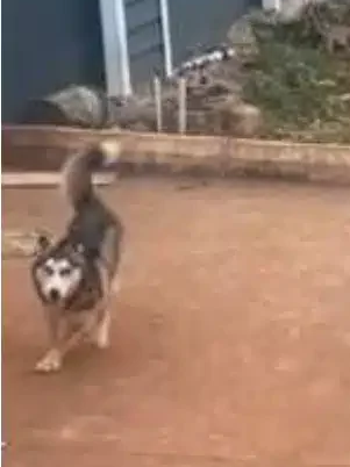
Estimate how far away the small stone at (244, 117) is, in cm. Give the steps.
Edges: (228, 119), (262, 119)
Physical span ~ 18.3 cm
Span in the image = 262 - 228 = 34 px
Focal length ~ 1880 px
Distance from the camera = focal length * physical span / span in the image = 1880 * 18.3 / 34 = 1011.9 cm
